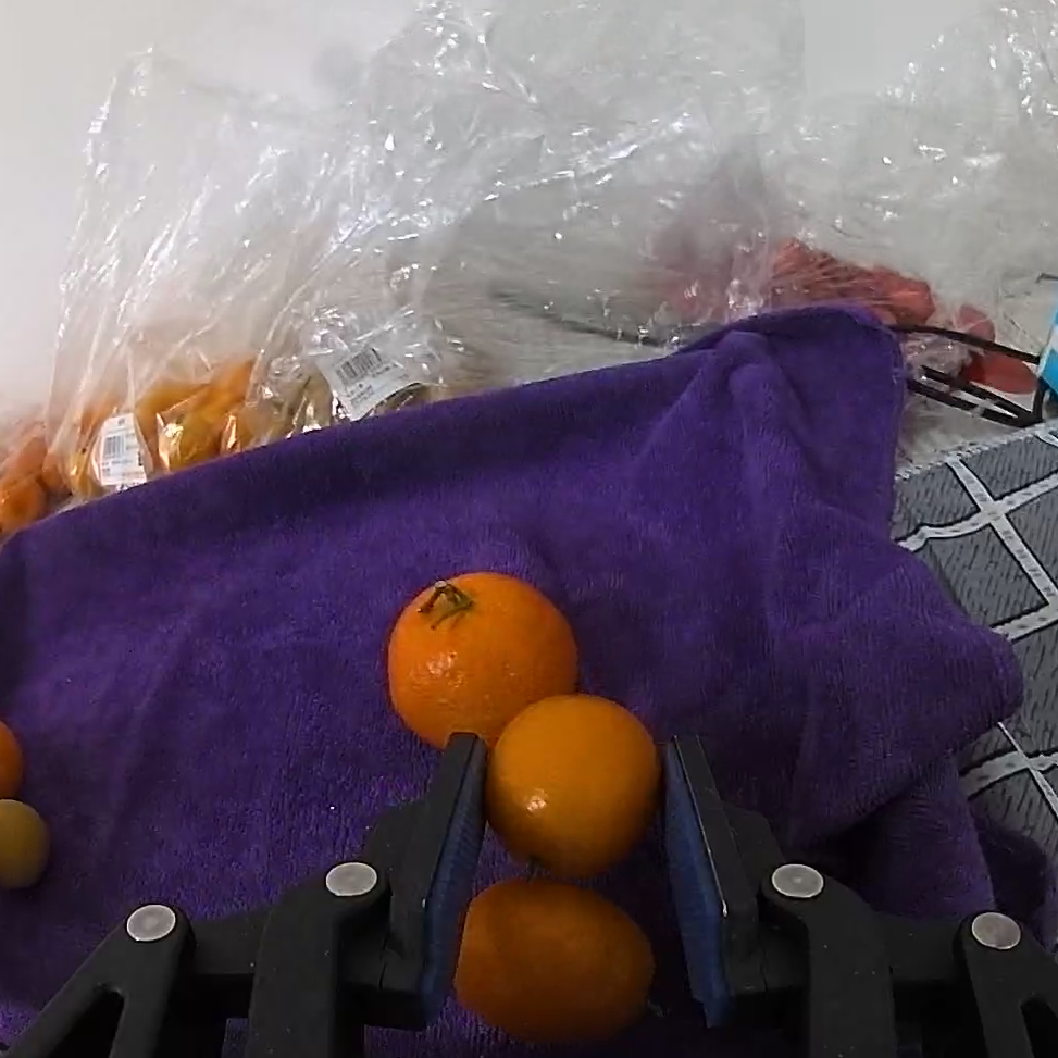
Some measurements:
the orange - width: 3 cm
